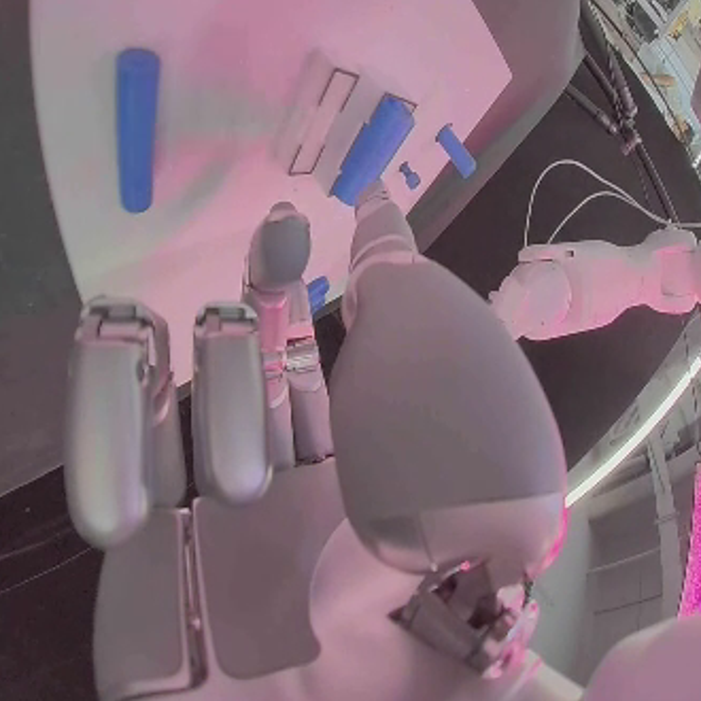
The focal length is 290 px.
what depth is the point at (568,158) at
~53 cm

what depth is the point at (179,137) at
~9 cm

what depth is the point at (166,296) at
~17 cm

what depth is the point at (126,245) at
~11 cm

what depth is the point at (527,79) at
~27 cm

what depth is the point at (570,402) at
~96 cm

